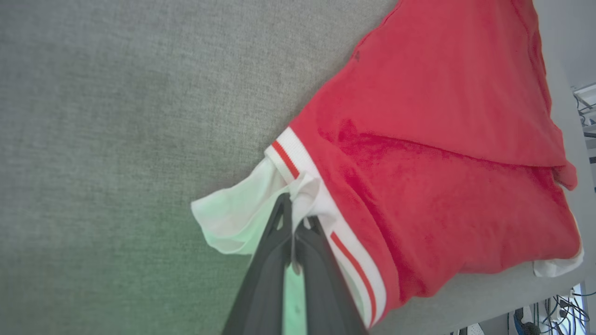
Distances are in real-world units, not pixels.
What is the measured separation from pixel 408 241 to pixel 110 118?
0.188 m

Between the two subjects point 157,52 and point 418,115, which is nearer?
point 157,52

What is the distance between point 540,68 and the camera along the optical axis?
0.865 feet

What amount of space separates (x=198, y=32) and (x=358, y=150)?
121 mm

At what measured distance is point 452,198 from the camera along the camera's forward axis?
0.193 meters

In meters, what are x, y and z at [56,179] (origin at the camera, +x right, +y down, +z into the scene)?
(-0.107, 0.001, 0.096)

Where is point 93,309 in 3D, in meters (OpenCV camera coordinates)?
(-0.096, 0.062, 0.101)

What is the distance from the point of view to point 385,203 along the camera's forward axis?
0.163 m

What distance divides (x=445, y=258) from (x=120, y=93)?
0.768 ft

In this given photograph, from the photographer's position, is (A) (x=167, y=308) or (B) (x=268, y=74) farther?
(B) (x=268, y=74)

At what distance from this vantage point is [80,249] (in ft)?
0.324

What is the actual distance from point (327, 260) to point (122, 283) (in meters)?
0.103

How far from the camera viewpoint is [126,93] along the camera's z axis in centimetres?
10.7

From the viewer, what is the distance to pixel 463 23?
206 millimetres

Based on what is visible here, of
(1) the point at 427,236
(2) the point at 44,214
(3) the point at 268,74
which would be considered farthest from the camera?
(1) the point at 427,236

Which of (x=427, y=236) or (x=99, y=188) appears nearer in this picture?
(x=99, y=188)

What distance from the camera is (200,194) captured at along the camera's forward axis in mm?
119

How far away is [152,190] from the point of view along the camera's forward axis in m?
0.110

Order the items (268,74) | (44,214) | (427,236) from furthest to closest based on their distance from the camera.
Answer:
(427,236) > (268,74) > (44,214)

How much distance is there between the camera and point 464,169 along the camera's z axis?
0.203 m

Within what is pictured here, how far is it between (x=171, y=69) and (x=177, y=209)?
7.2cm

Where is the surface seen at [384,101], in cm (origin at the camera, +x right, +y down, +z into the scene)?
(6.4, -5.7, 16.8)

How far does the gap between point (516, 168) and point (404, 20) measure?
197 millimetres
